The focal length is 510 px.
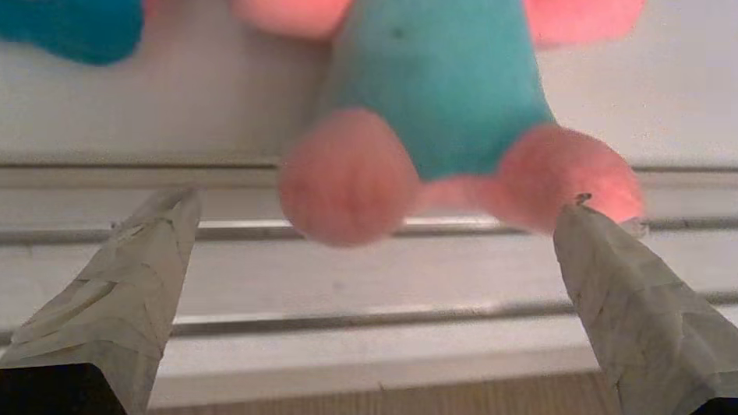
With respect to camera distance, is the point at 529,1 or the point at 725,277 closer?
the point at 529,1

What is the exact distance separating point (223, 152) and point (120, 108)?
0.151 ft

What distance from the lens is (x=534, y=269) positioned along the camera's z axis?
0.254 metres

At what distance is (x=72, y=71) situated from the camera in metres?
0.203

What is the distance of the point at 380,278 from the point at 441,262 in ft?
0.102

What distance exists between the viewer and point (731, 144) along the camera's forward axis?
11.48 inches

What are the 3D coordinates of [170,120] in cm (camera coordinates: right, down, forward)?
(-8.6, -3.8, 21.3)

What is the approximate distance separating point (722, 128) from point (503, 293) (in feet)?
0.521

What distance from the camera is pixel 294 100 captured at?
22.7 cm

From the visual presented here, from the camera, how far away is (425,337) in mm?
236

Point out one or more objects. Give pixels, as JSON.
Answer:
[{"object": "teal plush", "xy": [30, 3]}, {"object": "pink plush", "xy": [441, 75]}]

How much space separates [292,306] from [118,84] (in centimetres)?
12.1

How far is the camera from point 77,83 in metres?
0.203

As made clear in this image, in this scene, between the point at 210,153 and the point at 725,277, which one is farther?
the point at 725,277

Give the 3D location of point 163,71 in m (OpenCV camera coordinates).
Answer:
(-0.088, -0.058, 0.212)

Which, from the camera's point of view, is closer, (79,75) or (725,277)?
(79,75)

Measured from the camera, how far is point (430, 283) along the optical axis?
24.1 centimetres

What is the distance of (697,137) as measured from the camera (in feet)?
0.936
